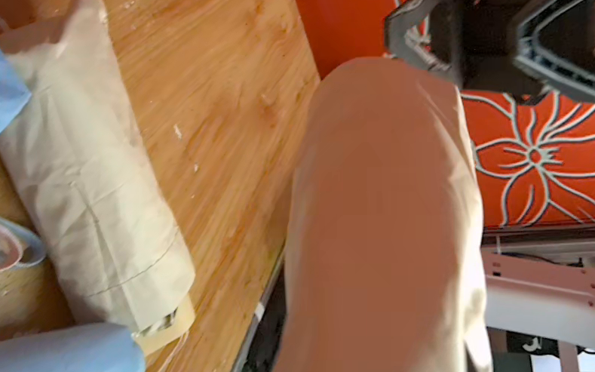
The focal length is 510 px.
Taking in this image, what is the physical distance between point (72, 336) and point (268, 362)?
276 mm

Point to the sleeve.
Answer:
(379,262)

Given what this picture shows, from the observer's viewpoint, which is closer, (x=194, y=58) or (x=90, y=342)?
(x=90, y=342)

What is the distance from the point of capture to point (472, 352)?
84 mm

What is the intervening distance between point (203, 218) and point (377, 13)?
401 mm

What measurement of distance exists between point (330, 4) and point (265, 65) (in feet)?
0.697

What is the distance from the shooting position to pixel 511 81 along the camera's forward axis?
0.873 feet

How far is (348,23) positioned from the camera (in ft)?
2.347

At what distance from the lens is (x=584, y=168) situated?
0.737 metres

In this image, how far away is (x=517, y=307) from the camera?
0.495 m

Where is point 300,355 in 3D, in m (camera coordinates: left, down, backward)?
(-0.001, 0.023, -0.084)

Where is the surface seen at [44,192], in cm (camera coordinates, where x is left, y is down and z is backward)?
(12.1, -0.1, -27.7)

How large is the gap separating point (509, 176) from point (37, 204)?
688 millimetres

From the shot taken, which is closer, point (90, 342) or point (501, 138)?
point (90, 342)

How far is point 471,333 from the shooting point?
0.086 meters

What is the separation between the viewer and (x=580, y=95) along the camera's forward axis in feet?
0.833

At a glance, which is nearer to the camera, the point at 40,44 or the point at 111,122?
the point at 40,44

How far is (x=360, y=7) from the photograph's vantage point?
2.281 feet
